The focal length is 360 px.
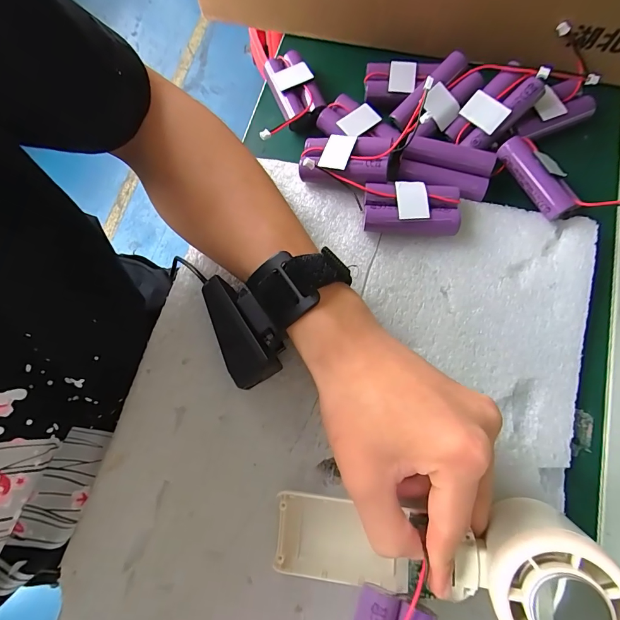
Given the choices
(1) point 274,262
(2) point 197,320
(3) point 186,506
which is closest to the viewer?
(1) point 274,262

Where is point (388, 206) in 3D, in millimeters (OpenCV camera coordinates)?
(55, -72, 250)

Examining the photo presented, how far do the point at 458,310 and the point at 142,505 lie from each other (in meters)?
0.239

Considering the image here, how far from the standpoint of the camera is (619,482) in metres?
0.224

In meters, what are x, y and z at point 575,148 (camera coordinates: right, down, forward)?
(0.215, -0.131, 0.293)

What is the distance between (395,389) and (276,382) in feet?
0.317

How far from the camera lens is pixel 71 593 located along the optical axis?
0.211 metres

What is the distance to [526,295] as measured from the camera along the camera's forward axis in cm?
24.5

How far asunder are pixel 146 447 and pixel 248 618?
4.50 inches

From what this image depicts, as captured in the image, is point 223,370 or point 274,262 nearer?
point 274,262

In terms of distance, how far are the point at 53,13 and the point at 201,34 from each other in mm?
1416

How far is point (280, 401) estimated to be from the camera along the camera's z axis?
239 millimetres

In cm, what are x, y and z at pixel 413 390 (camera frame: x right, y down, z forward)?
(4.8, 3.7, 16.7)

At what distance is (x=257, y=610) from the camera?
0.205 meters

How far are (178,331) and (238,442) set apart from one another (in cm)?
8.7

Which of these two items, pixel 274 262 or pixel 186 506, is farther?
pixel 186 506

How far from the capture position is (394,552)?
16.1 centimetres

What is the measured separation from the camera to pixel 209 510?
223mm

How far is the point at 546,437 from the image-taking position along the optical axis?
22.2cm

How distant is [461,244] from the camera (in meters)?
0.260

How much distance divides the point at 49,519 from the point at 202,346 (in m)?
0.166

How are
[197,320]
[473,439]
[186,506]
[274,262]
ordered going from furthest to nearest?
[197,320] > [186,506] > [274,262] > [473,439]

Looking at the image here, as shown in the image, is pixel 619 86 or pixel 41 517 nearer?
pixel 41 517
